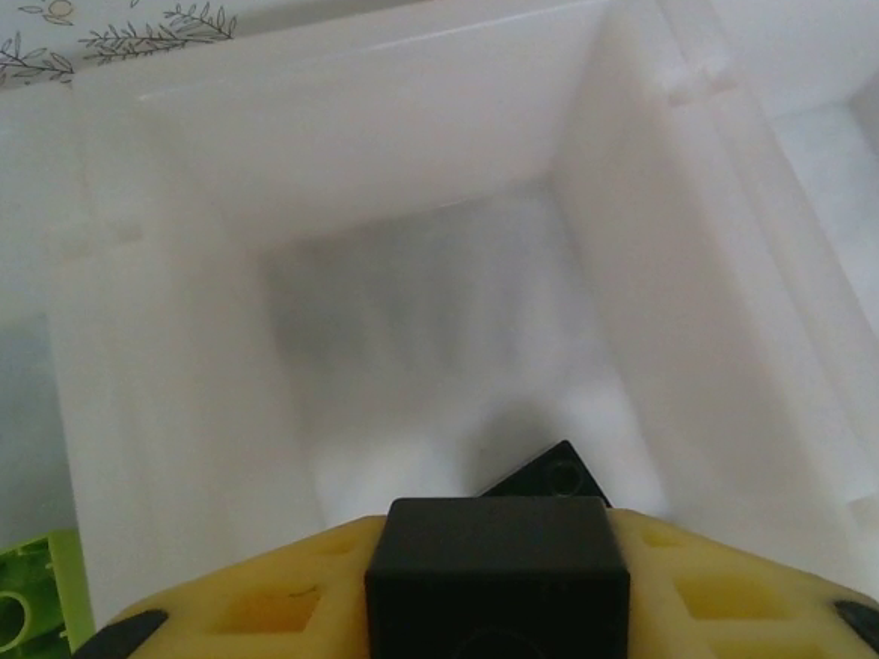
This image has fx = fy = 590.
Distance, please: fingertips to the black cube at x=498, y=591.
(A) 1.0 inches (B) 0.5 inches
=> A
